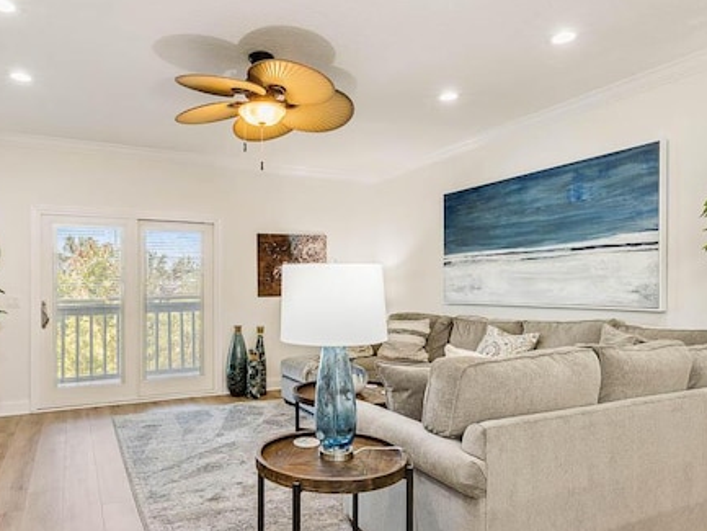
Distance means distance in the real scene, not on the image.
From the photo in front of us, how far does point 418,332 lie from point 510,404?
307 cm

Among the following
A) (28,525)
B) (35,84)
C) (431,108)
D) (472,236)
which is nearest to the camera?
(28,525)

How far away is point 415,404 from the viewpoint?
2.10 m

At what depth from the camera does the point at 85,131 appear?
4306mm

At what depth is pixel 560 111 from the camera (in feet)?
14.0

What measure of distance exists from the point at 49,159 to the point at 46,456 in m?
2.81

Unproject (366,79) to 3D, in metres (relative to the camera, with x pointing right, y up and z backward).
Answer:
(0.07, 1.28, -3.52)

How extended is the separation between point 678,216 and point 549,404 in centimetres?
227

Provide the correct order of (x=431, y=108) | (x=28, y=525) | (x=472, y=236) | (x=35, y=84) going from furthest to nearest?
(x=472, y=236), (x=431, y=108), (x=35, y=84), (x=28, y=525)

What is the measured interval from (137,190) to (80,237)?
0.75 m

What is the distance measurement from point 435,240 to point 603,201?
1.83 meters

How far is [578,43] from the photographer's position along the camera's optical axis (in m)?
3.20

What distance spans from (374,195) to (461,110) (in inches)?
93.0

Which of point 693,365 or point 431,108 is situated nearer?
point 693,365

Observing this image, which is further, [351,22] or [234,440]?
[234,440]

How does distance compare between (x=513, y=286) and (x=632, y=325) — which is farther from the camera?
(x=513, y=286)

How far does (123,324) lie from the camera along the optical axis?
4774mm

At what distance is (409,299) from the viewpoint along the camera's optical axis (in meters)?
5.83

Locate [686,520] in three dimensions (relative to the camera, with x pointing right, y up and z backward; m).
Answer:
(1.42, -1.11, -2.28)

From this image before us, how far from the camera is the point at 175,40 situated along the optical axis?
283 cm

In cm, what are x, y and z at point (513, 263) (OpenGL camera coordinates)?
(138, 0, -458)

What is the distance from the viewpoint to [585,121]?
13.5ft

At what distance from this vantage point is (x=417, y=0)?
2.62m
